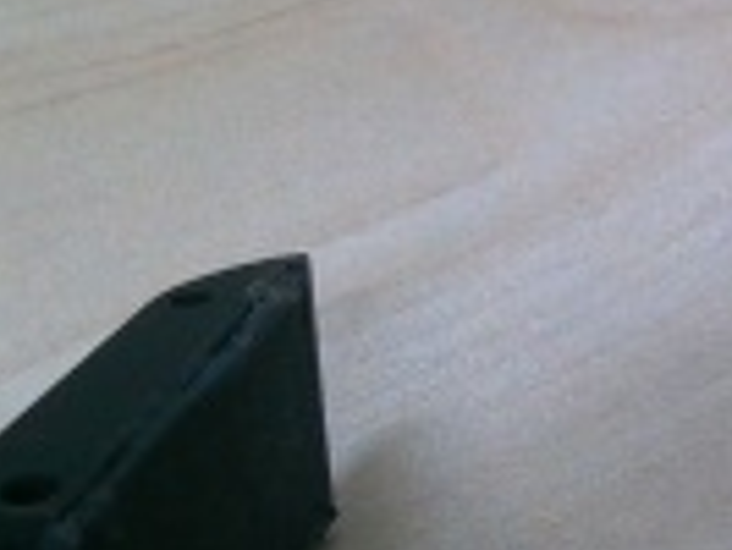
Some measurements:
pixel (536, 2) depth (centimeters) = 12.8
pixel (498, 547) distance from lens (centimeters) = 10.1
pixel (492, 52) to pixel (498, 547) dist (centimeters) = 5.3
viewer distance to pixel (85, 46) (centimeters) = 13.8
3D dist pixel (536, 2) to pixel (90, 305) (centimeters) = 5.4
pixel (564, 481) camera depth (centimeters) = 10.3
